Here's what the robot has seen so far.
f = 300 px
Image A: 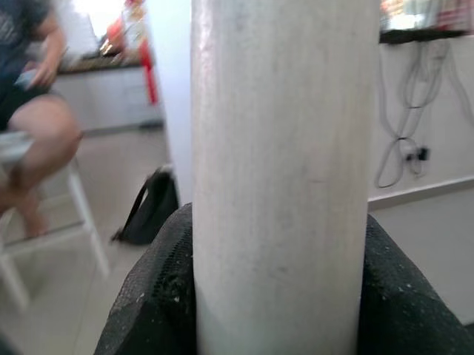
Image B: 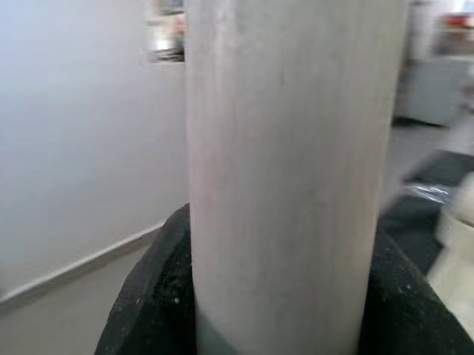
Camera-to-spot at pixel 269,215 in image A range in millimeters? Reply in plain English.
Looks like 54 mm.
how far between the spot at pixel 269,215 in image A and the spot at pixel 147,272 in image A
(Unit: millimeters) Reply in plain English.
That's roughly 29 mm.
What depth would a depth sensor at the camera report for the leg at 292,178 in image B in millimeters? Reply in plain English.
Depth: 52 mm.
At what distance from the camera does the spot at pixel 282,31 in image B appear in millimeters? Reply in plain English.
47 mm.
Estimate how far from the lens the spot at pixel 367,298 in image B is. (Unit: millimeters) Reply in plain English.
Depth: 62 mm.
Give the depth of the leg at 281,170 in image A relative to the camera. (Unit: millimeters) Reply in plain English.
Roughly 53 mm.
